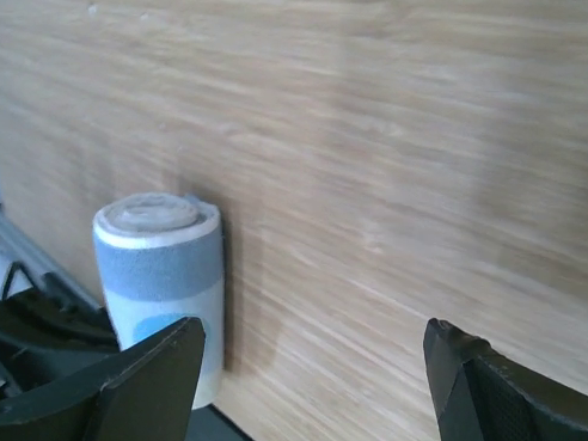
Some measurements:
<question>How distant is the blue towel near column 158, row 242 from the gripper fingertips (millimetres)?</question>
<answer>around 129 millimetres</answer>
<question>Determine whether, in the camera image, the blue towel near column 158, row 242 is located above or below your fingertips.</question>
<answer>above</answer>
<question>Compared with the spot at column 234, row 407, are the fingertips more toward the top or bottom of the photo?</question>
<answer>top</answer>
